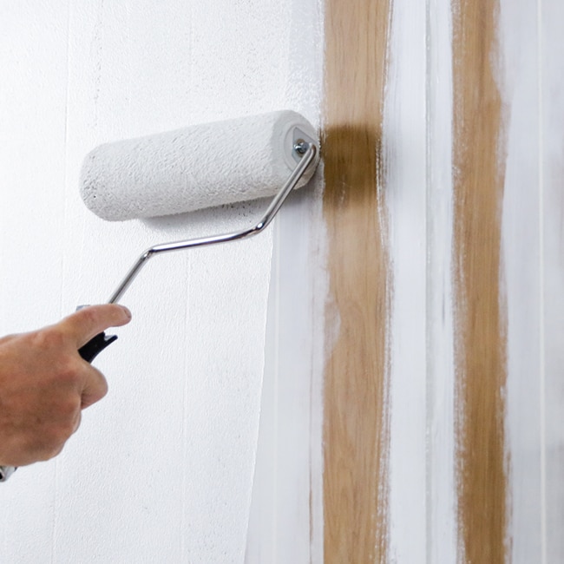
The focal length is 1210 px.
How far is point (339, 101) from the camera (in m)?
1.279
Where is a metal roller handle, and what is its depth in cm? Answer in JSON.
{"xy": [227, 237], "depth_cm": 120.5}
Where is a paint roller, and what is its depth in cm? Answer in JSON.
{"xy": [197, 178], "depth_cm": 125.5}
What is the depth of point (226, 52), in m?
1.379
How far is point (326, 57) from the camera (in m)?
1.292
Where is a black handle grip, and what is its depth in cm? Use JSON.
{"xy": [95, 346], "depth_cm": 119.7}
